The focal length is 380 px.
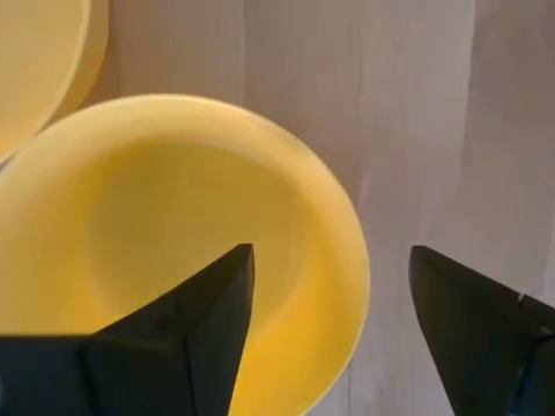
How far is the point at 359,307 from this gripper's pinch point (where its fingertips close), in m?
0.03

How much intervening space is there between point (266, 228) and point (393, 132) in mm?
68

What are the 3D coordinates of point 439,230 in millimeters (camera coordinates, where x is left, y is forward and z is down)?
(-74, 167, 10)

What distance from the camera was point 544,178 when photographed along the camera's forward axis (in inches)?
6.48

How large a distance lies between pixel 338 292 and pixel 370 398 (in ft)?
0.25

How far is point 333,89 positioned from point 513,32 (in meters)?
0.08

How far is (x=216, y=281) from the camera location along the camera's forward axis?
8.1 cm

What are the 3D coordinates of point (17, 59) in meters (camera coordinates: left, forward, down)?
(0.100, 0.150, -0.057)

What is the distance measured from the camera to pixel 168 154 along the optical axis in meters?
0.16

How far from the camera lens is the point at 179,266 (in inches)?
6.53

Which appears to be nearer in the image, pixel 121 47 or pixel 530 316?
pixel 530 316

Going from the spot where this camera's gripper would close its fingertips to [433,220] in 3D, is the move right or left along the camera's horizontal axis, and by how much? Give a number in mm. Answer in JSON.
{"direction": "right", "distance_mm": 54}

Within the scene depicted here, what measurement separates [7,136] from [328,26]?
13.4cm

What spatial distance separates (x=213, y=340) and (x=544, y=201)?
0.549 feet

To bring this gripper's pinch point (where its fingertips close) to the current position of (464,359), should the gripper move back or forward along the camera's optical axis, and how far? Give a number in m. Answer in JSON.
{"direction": "back", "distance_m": 0.032}

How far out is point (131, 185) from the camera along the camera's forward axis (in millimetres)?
159

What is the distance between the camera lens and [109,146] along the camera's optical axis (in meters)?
0.14

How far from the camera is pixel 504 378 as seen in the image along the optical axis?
0.06 meters

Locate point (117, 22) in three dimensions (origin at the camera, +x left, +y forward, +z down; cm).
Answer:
(6.2, 14.8, -7.2)

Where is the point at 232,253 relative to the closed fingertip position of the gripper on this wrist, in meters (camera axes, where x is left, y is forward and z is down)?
(0.028, -0.010, -0.007)

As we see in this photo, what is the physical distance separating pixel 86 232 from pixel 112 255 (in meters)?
0.01

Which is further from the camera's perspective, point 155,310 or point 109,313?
point 109,313

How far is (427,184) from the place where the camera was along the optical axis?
163mm

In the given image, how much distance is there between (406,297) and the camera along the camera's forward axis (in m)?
0.17

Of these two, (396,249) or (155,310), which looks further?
(396,249)
